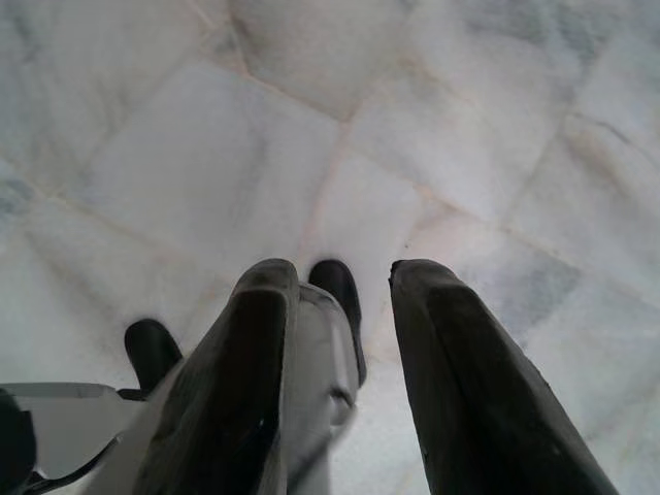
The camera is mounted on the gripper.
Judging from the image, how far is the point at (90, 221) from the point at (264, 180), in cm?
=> ~27.9 cm.
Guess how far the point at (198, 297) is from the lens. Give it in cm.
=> ~63.7 cm.
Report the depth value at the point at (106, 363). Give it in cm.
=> ~64.5 cm.
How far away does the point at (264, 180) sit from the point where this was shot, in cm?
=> ~63.0 cm.
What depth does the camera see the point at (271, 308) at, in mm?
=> ~71 mm.
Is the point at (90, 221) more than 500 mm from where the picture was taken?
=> Yes.
